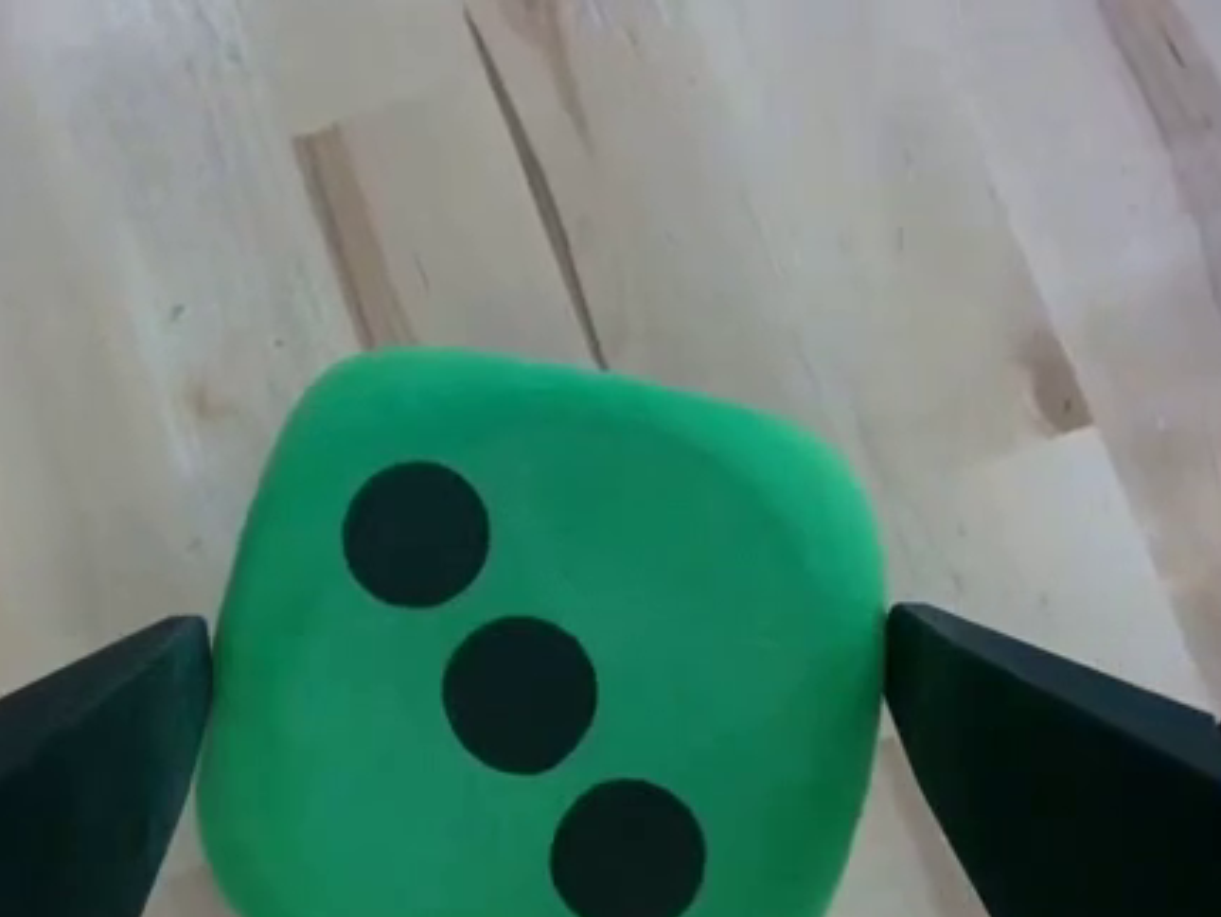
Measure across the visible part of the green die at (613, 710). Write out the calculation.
True span ≈ 7.5 cm
Opposite edges: (220, 647), (871, 752)
Span in pixels = sqrt((871 - 220)^2 + (752 - 647)^2) = 659 px
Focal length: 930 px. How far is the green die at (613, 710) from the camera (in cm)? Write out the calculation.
Distance from the camera = focal length * true span / span in pixels = 930 * 7.5 / 659 = 10.6 cm
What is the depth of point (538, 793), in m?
0.104
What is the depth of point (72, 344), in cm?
19.4
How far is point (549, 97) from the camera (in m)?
0.192
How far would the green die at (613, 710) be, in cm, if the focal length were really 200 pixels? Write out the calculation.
Distance from the camera = focal length * true span / span in pixels = 200 * 7.5 / 659 = 2.3 cm
